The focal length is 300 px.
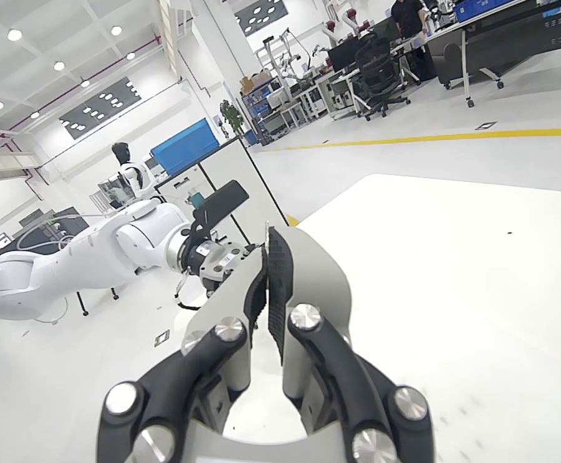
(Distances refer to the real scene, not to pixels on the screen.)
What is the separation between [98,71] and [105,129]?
3.611 ft

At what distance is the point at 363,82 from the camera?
4450 millimetres

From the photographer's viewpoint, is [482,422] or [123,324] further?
[123,324]

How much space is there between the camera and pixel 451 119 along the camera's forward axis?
2.96 m

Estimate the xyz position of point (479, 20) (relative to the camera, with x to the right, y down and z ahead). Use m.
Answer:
(1.671, -1.767, 2.576)

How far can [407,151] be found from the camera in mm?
2849

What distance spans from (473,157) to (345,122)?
333.3 cm

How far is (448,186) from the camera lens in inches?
21.38

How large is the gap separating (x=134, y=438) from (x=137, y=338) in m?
2.72

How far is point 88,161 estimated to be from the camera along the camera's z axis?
5677 mm

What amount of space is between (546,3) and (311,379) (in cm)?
325.9

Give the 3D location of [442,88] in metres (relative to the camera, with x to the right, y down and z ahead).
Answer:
(2.093, -1.846, 4.009)

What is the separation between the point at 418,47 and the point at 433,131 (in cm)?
222.1

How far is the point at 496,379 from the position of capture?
0.803ft

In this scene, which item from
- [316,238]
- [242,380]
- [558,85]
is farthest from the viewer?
[558,85]

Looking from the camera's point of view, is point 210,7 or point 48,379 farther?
point 210,7

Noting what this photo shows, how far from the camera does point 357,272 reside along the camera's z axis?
46.4cm

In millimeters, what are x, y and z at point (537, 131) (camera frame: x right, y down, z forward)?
(1656, -647, 1991)

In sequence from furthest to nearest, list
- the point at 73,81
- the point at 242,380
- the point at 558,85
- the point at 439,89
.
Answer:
1. the point at 73,81
2. the point at 439,89
3. the point at 558,85
4. the point at 242,380

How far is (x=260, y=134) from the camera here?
242.89 inches

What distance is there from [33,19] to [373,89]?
4625 mm

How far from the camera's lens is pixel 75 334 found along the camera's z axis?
10.352 feet

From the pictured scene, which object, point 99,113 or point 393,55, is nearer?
point 393,55
